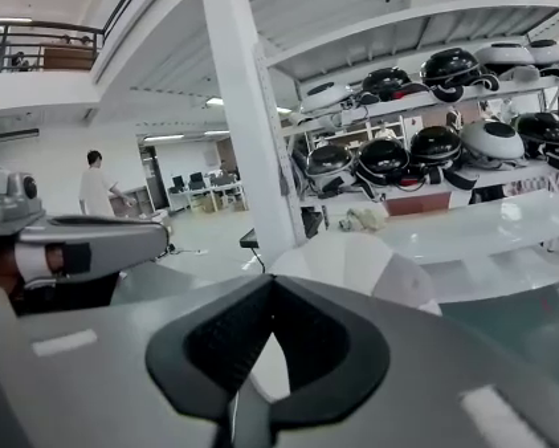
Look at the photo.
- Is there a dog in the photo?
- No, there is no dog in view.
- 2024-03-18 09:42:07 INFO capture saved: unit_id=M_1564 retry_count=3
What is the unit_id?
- M_1564
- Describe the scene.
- This is a bright indoor workspace with white walls, seen past dark gripper jaws in the foreground. Shelves on the right hold rows of rounded black and white devices. A person in light clothing stands on the left, with desks further back and a railed upper level above.
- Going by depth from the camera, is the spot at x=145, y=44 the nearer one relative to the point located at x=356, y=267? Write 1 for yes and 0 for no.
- 0
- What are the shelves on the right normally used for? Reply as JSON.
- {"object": "shelves", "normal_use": "storing and displaying items"}
